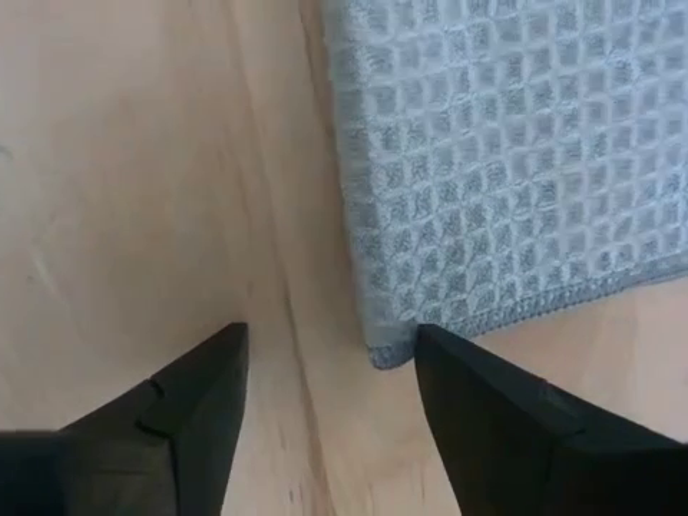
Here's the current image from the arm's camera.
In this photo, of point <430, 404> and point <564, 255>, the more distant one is point <564, 255>.
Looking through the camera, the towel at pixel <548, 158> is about 5 in away.
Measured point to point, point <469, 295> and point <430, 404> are 1 in apart.
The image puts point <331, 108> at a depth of 4 in.
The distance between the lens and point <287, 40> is 4 in.
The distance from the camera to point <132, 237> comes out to 4 in.
